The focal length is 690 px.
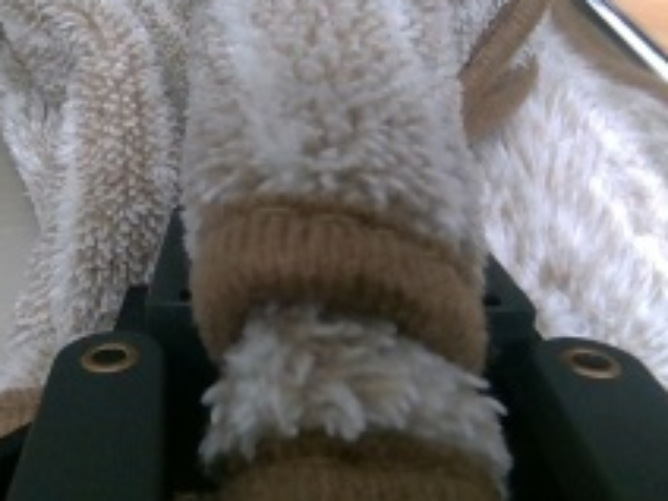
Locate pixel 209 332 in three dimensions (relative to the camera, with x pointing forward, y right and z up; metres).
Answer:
(0.071, -0.013, -0.009)

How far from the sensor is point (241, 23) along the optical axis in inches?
3.33

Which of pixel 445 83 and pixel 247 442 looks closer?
pixel 247 442

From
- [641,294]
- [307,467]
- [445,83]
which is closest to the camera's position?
[307,467]

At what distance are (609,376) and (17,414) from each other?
0.234 feet

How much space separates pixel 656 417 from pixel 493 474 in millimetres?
16

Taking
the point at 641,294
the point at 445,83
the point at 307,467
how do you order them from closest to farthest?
the point at 307,467
the point at 445,83
the point at 641,294

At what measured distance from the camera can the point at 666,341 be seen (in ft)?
0.36

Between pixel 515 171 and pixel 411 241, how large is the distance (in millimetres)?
63

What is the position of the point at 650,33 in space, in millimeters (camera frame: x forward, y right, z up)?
(181, 79, 55)

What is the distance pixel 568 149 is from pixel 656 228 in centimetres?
2.1

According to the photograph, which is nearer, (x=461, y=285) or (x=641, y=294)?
(x=461, y=285)

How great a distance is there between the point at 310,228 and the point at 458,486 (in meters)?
0.03

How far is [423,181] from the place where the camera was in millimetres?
74

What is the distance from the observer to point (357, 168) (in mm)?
73

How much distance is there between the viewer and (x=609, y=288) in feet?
0.37

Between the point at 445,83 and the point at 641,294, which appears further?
the point at 641,294

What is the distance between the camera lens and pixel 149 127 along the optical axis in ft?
0.32

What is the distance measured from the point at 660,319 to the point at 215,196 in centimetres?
7.3

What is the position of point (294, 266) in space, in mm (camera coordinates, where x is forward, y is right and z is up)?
(67, -4, -2)

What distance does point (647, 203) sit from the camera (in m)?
0.12

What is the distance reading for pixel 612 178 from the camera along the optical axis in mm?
126

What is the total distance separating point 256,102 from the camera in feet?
0.26
